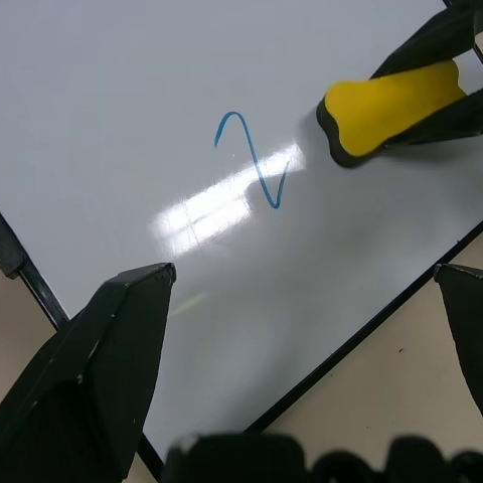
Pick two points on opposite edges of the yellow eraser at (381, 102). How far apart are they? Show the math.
Actual size ≈ 6.6 cm
Opposite edges: (328, 136), (449, 60)
Size in pixels = √((449 − 328)² + (136 − 60)²) = 143 px
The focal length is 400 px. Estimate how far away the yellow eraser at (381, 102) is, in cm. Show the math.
Distance from the camera = focal length × actual size / size in pixels = 400 × 6.6 / 143 = 18.5 cm
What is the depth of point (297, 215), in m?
0.179
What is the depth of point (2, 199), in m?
0.137
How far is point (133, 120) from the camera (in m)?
0.160
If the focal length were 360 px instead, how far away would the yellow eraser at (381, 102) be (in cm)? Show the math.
Distance from the camera = focal length × actual size / size in pixels = 360 × 6.6 / 143 = 16.6 cm
